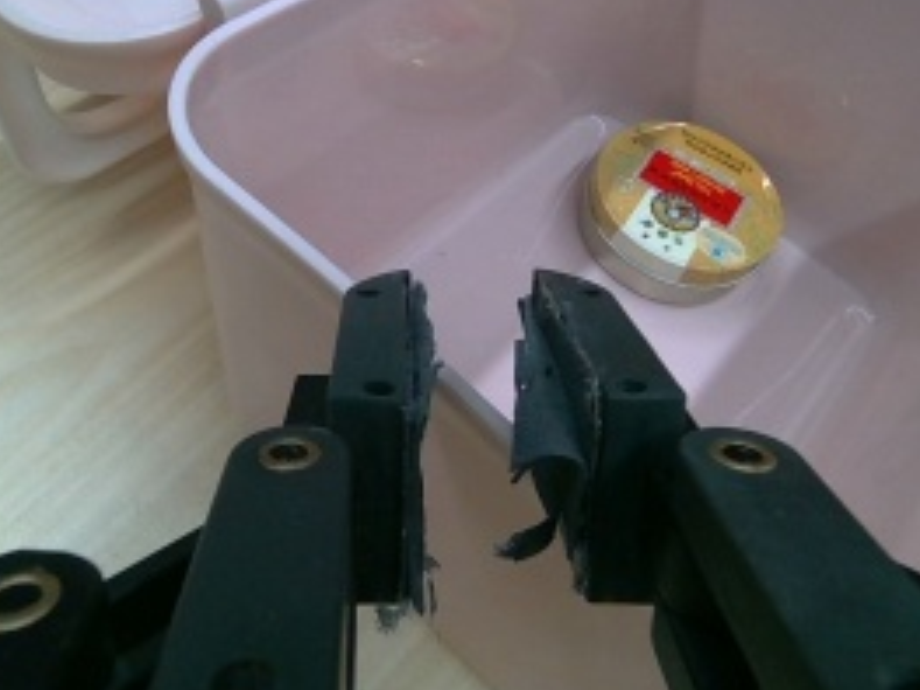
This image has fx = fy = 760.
<question>Swinging the camera left or right would put the box at column 834, row 19 farther from the centre of view. Which is it?</question>
<answer>left</answer>
<question>With x growing to the right, is centre_x minus the small round tin at column 683, row 215's x greater than zero?</question>
<answer>no</answer>
